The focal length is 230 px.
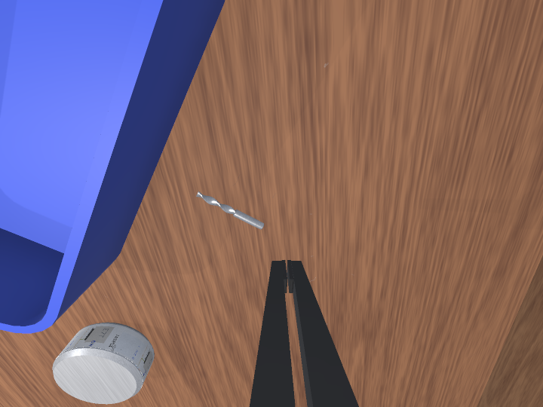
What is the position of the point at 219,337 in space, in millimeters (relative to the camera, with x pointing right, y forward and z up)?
(-57, 257, -148)

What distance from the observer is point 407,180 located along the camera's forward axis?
18.9cm

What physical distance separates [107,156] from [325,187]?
146mm

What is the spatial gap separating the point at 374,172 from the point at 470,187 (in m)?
0.083

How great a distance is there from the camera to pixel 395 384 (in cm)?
29.7

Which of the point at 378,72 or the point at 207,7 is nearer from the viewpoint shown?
the point at 207,7

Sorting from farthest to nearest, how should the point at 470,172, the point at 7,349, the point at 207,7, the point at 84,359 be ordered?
the point at 7,349
the point at 84,359
the point at 470,172
the point at 207,7

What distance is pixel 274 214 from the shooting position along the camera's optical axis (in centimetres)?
19.9

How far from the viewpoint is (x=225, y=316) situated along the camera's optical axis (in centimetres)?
24.5

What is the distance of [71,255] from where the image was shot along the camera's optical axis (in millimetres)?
130

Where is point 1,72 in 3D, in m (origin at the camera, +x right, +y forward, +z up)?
(-0.175, 0.152, 0.085)

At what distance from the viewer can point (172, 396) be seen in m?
0.298

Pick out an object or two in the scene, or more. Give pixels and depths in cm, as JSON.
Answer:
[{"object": "can", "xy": [104, 363], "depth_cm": 21.8}]

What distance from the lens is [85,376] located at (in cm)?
22.5

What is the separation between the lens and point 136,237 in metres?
0.205

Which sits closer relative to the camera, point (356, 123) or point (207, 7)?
point (207, 7)

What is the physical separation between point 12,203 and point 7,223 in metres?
0.022

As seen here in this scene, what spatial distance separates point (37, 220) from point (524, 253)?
0.435 m
